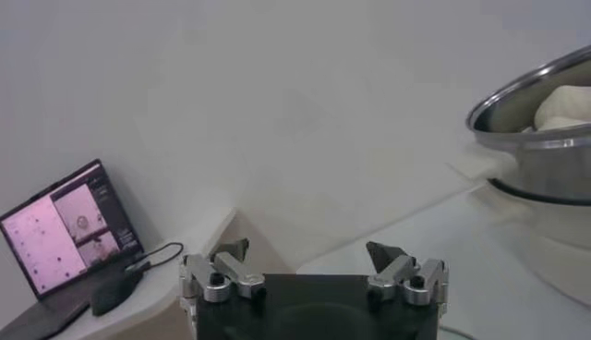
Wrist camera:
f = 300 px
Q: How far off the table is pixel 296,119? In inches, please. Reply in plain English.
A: It's 12.3 in up.
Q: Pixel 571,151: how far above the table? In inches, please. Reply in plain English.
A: Its height is 8.1 in.
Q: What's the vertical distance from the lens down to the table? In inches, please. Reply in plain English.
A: It's 14.0 in up.
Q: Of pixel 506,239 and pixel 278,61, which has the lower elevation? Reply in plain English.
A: Pixel 506,239 is lower.
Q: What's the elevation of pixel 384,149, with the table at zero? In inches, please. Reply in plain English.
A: Its height is 6.5 in.
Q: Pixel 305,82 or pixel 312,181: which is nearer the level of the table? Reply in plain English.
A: Pixel 312,181 is lower.
